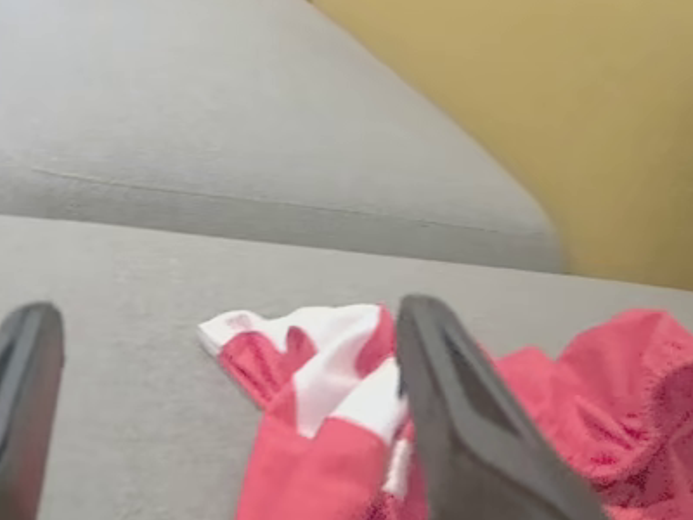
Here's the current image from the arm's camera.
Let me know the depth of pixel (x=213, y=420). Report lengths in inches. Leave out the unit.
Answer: 13.8
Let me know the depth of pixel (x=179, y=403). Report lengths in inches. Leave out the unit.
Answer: 13.9
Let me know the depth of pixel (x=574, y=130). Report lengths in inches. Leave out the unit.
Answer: 35.4
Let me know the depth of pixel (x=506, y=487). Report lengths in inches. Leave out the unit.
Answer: 3.2
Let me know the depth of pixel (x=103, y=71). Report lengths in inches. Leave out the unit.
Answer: 30.4
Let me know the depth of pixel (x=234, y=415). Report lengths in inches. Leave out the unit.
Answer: 14.1
